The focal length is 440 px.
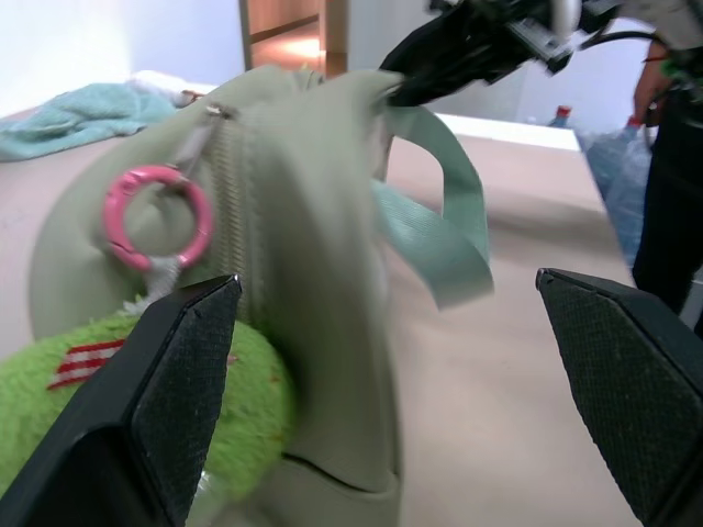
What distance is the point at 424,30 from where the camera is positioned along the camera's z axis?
0.868 feet

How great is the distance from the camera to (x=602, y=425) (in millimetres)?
77

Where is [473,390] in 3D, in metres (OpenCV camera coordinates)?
(0.072, 0.076, 0.256)

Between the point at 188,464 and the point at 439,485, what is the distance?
0.17 metres

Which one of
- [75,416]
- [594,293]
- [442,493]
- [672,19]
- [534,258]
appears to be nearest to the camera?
[75,416]

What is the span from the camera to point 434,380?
0.26 meters

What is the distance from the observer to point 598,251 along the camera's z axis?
382mm

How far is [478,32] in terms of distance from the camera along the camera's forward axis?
10.00 inches

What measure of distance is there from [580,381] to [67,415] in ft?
0.28

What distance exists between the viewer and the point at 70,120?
523 millimetres

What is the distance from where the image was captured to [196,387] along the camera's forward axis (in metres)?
0.07

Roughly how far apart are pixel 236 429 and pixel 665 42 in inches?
15.14

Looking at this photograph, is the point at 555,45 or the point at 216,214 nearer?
the point at 216,214

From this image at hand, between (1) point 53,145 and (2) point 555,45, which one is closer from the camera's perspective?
(2) point 555,45

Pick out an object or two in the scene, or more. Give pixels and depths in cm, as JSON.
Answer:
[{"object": "green plush keychain", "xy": [255, 393], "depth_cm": 11.3}]

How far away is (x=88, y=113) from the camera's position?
537 mm

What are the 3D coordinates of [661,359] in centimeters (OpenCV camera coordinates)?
(4.6, 1.4, 6.3)
